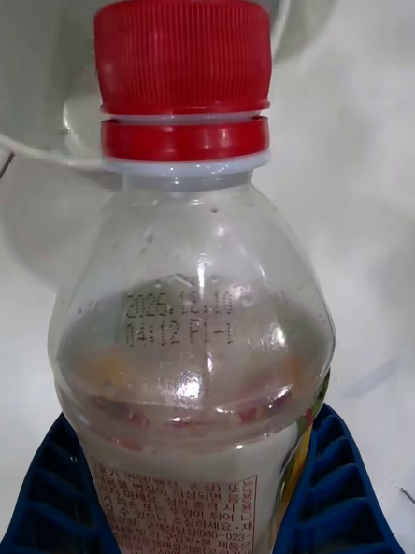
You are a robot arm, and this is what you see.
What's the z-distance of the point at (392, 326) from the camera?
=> 44.9 cm
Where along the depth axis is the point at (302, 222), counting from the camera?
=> 43.2 cm
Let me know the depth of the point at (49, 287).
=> 39.1 cm
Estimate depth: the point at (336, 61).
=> 42.7 cm
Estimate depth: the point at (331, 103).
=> 42.9 cm
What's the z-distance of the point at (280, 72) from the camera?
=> 42.3 cm
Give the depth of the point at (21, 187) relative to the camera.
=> 38.2 cm
